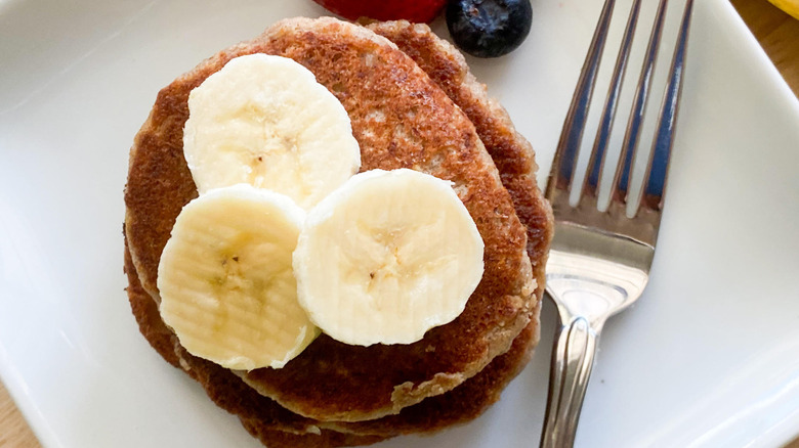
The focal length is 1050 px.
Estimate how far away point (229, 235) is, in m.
0.188
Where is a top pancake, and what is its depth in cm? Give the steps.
Pixel: (386, 144)
Edge pixels: (229, 49), (475, 371)
Span in pixels = √((475 - 229)² + (371 - 49)²) = 405 px
Actual span ≈ 8.1 cm
Depth = focal length · actual span / span in pixels = 1050 · 8.1 / 405 = 21.0 cm
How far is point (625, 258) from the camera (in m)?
0.230
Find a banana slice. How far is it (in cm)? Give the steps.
Pixel: (386, 259)
Edge pixels: (300, 304), (468, 216)
Span in pixels = √((468 - 300)² + (304 - 216)²) = 190 px
Actual span ≈ 3.4 cm
Depth = focal length · actual span / span in pixels = 1050 · 3.4 / 190 = 18.8 cm
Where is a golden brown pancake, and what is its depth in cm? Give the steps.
Pixel: (306, 428)
Edge pixels: (150, 342), (485, 409)
Span in pixels = √((485 - 150)² + (409 - 342)²) = 342 px
Actual span ≈ 7.2 cm
Depth = focal length · actual span / span in pixels = 1050 · 7.2 / 342 = 22.1 cm
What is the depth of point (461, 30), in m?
0.234
